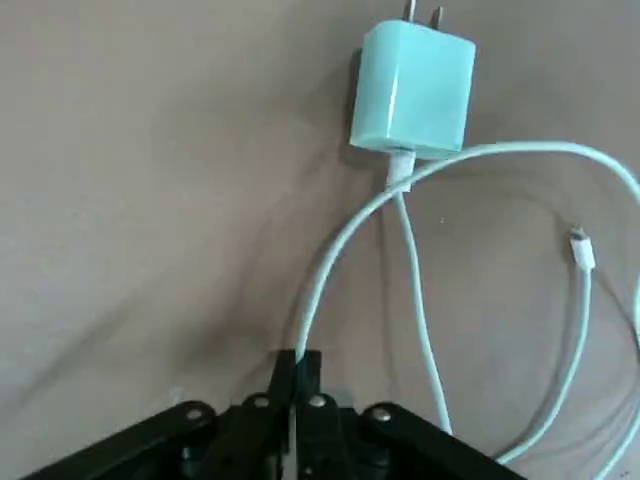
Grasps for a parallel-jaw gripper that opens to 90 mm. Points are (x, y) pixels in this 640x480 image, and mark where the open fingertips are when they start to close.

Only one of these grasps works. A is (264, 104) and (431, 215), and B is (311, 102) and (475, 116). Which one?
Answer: B

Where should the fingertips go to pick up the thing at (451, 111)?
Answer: [[371, 5], [438, 195]]

